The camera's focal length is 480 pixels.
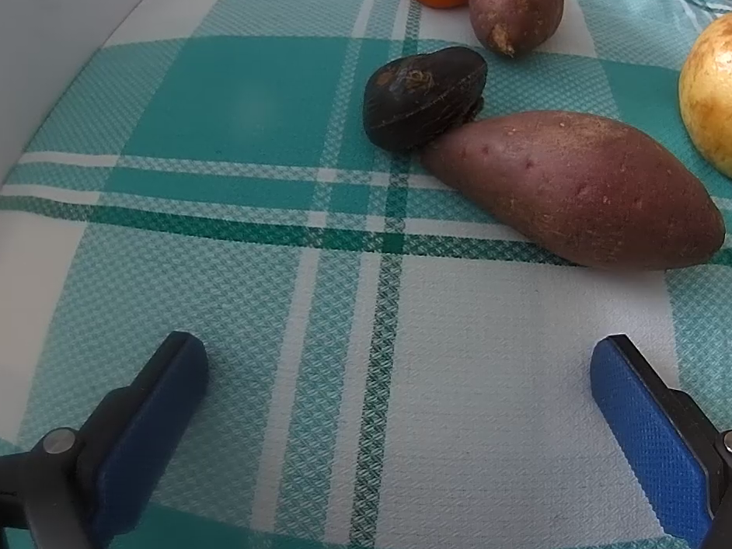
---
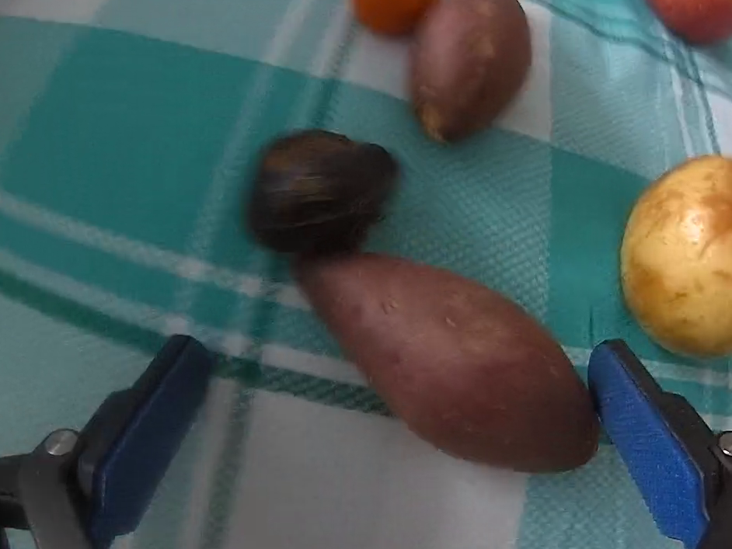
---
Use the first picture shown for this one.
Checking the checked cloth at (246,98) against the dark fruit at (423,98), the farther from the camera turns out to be the checked cloth.
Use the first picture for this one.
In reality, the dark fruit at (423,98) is 2.7 cm wide.
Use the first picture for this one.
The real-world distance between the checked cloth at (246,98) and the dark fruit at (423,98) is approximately 7.2 cm.
